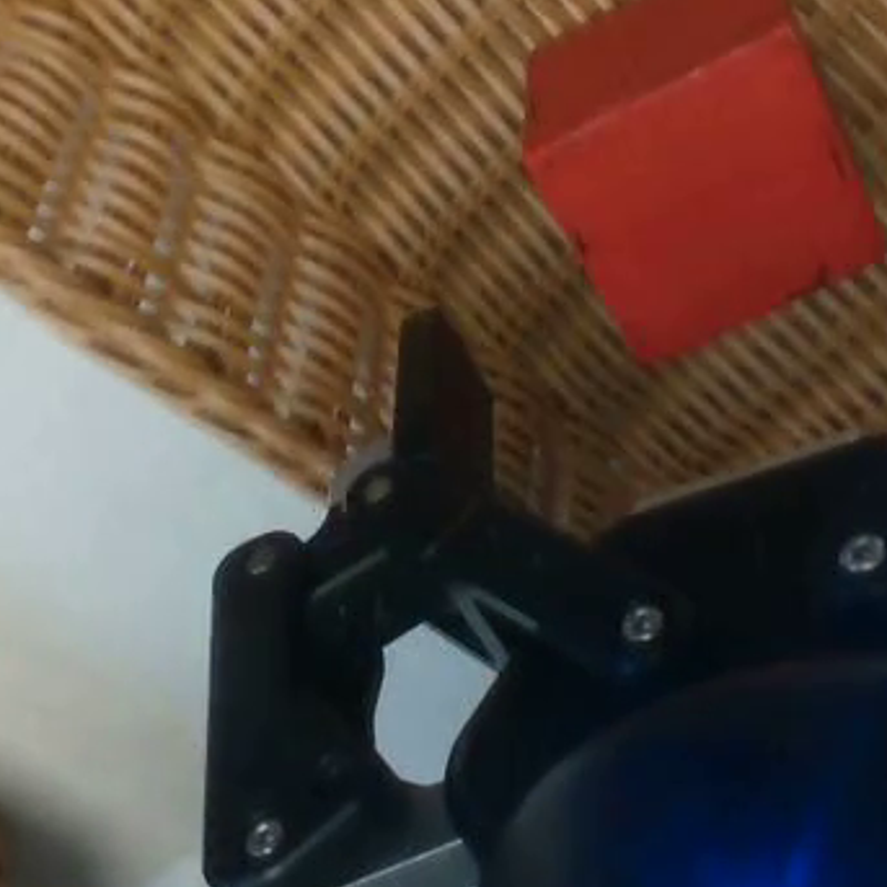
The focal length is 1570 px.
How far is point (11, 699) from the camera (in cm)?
44.4
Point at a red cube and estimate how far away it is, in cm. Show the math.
Location: (702, 153)
Edges: (556, 223), (825, 95)
Size in the image = √((825 - 556)² + (223 - 95)²) = 298 px
Real size ≈ 5.0 cm
Depth = focal length × real size / size in the image = 1570 × 5.0 / 298 = 26.3 cm
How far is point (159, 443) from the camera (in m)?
0.39
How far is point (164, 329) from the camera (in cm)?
29.7
